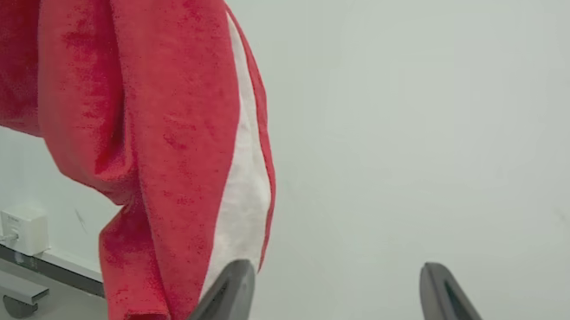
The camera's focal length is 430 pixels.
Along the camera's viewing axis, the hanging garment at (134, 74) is 6.7 inches out.
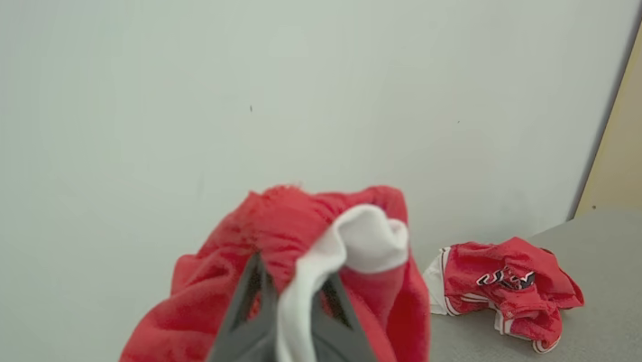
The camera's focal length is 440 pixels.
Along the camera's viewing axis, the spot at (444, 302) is 24.8 inches out.
